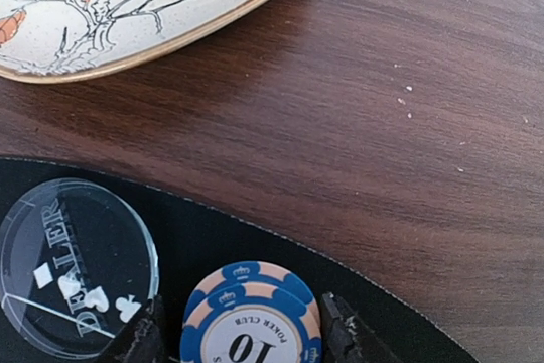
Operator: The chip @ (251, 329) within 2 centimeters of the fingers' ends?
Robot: Yes
